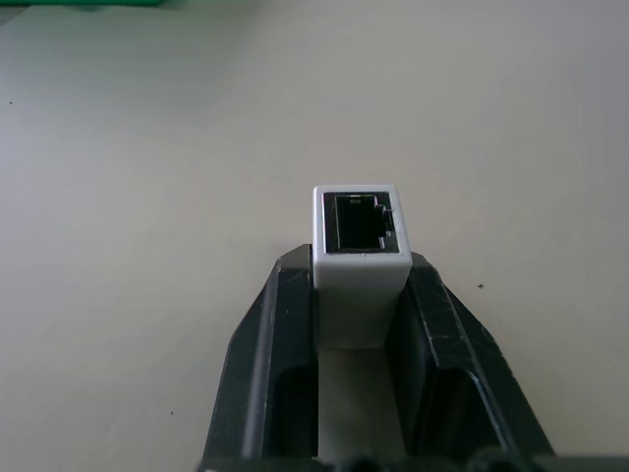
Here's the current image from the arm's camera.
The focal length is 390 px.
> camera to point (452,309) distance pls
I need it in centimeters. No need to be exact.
7 cm.
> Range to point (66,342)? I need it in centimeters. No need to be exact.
10 cm.
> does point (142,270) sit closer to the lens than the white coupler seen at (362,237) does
No.
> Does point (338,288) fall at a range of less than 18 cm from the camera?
Yes.
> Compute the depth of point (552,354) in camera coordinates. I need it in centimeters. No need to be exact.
9 cm.
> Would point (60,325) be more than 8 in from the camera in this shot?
No.
